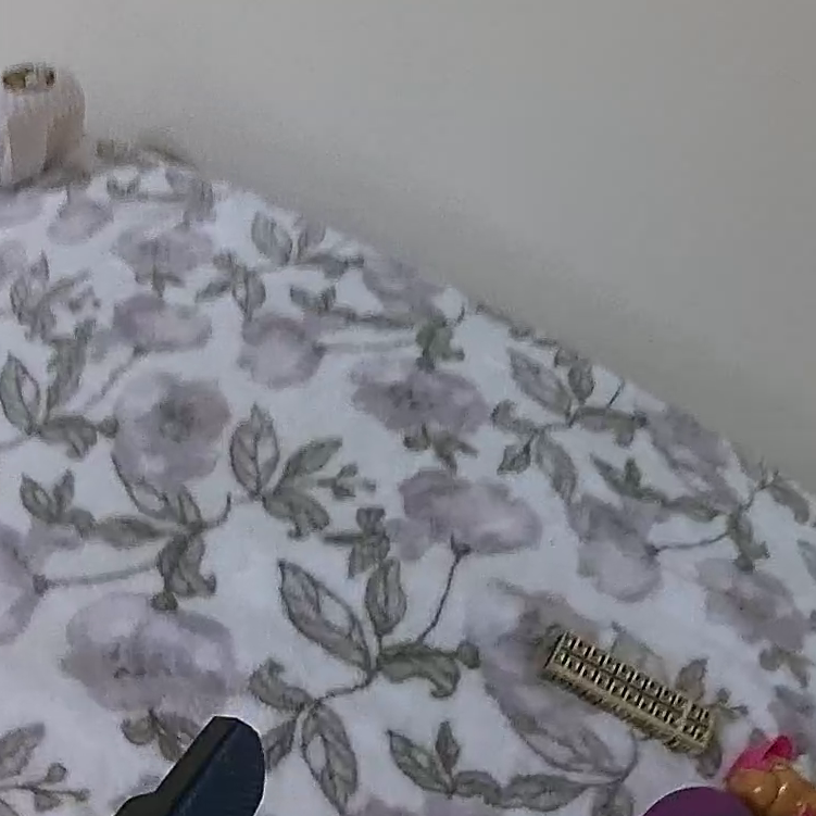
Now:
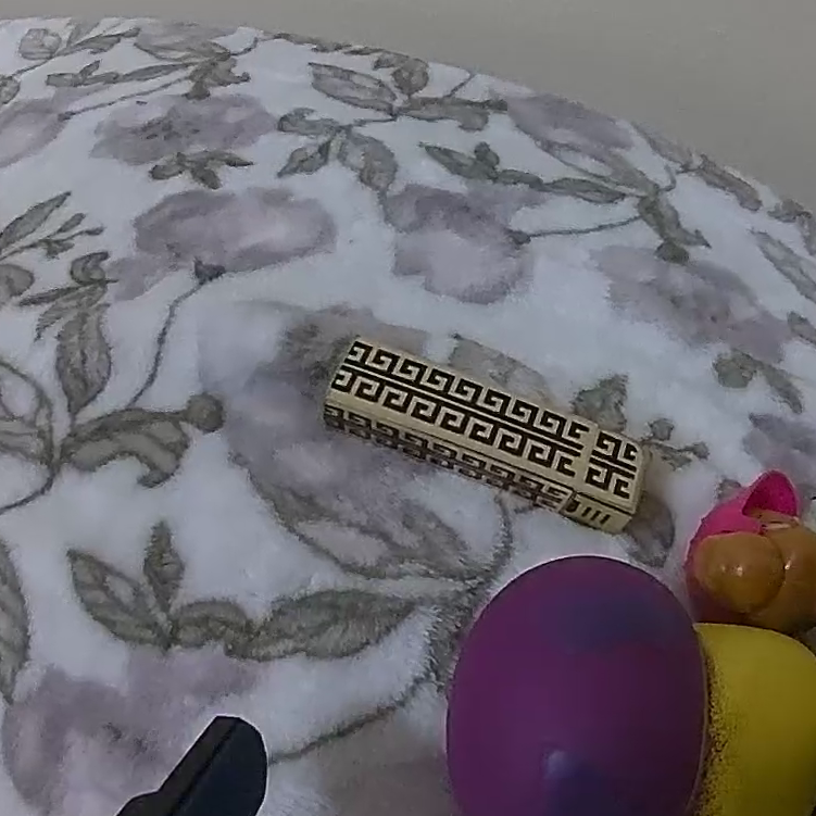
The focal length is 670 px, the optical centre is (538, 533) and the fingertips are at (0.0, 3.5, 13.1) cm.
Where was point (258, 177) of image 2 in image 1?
[484, 468]
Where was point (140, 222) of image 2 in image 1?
[404, 488]
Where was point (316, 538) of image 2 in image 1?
[536, 744]
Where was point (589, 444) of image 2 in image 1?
[687, 710]
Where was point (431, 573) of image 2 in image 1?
[595, 770]
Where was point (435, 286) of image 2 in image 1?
[602, 587]
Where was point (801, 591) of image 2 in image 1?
[786, 803]
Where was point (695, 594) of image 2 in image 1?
[736, 798]
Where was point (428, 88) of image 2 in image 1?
[593, 395]
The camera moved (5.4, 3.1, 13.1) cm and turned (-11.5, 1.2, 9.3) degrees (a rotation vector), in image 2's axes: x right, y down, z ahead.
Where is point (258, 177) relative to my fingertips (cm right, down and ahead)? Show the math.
In image 1: (484, 468)
Lens distortion: too large to triangulate
Depth ~ 19.5 cm
Right of the camera ~ -9.8 cm
Down from the camera ~ -12.4 cm
From the fingertips = (right, down, depth) - fingertips = (-9.8, -12.4, 19.5) - (0.0, 3.5, 13.1) = (-9.8, -15.9, 6.4) cm
Is that point where the fingertips would close? no
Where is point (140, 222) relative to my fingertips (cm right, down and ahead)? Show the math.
In image 1: (404, 488)
Lens distortion: too large to triangulate
Depth ~ 17.5 cm
Right of the camera ~ -13.2 cm
Down from the camera ~ -10.3 cm
From the fingertips = (right, down, depth) - fingertips = (-13.2, -10.3, 17.5) - (0.0, 3.5, 13.1) = (-13.2, -13.8, 4.4) cm
Is that point where the fingertips would close? no
